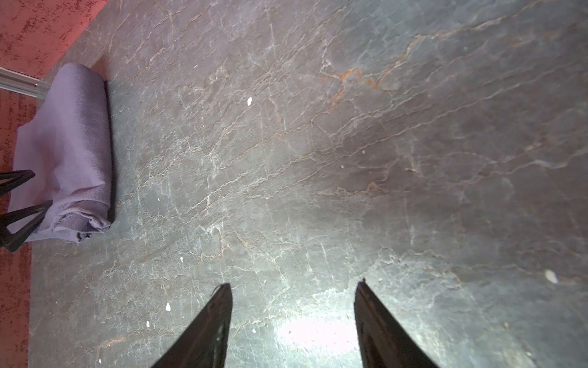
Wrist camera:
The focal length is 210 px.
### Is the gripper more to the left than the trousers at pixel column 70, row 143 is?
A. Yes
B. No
B

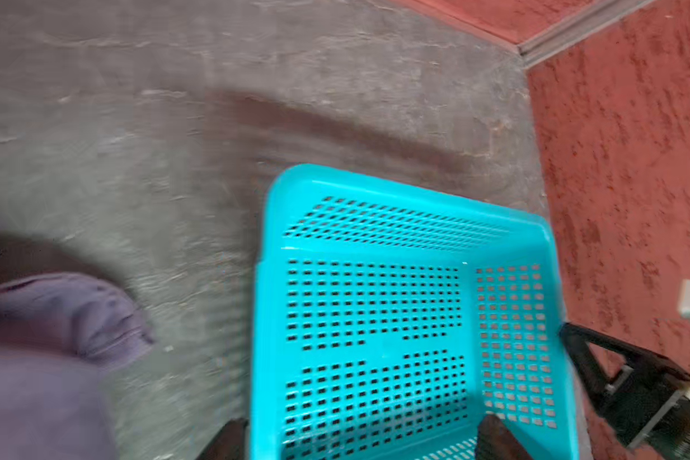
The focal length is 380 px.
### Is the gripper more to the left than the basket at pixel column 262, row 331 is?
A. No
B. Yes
A

